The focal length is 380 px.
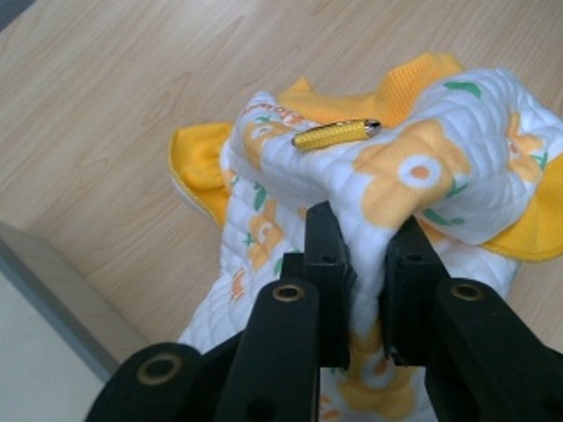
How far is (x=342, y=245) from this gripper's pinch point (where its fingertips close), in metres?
0.030

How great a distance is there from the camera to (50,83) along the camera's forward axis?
35.4cm

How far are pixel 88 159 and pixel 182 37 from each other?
13.2cm

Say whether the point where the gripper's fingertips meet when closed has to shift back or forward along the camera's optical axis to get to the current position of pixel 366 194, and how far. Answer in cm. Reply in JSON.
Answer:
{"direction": "back", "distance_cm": 2.6}

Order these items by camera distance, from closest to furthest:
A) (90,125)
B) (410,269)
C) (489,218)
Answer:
1. (410,269)
2. (489,218)
3. (90,125)

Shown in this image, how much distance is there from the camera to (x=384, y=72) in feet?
0.985

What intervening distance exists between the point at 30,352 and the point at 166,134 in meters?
0.183

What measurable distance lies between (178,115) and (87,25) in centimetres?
14.2

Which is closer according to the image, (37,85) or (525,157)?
(525,157)

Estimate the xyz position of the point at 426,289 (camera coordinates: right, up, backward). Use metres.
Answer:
(0.029, -0.016, -0.074)

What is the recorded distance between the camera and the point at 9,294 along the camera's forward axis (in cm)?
29.6

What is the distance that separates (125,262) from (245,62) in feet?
0.612

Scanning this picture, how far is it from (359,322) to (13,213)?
0.327m

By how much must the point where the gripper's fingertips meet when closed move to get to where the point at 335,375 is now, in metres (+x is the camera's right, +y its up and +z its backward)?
(-0.008, -0.031, 0.023)

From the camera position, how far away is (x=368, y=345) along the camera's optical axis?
0.283 ft

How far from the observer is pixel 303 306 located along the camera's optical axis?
67mm

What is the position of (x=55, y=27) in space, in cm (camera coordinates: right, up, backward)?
(-20.9, 17.1, -37.4)

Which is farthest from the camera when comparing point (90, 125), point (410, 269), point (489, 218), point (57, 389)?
point (90, 125)

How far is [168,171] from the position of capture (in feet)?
1.004

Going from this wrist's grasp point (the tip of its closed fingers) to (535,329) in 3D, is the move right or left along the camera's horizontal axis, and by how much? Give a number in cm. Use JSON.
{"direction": "right", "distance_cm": 14.1}

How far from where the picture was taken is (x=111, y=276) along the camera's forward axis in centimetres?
28.7

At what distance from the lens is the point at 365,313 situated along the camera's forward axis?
3.37 inches

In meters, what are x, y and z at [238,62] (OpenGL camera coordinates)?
(-0.035, 0.125, -0.326)

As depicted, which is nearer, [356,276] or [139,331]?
[356,276]

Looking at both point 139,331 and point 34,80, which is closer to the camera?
point 139,331

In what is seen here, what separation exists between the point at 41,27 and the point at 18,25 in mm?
24

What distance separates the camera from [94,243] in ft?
0.978
